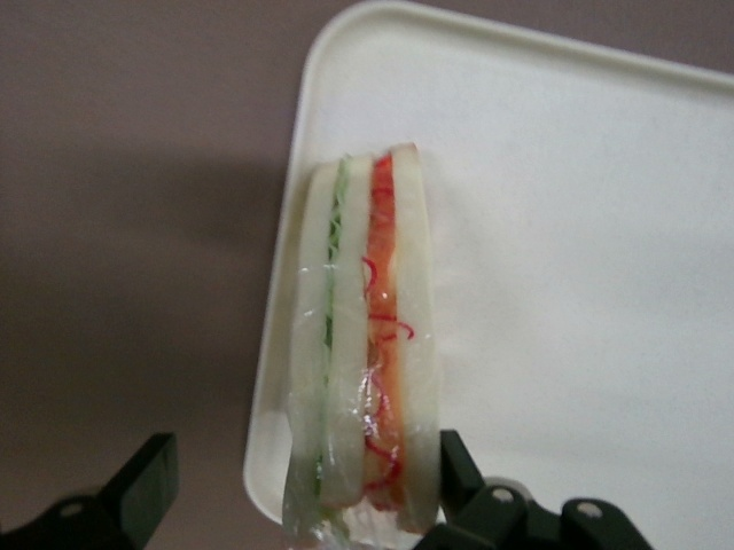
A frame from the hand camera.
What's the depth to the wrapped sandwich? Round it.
The depth of the wrapped sandwich is 13 cm.
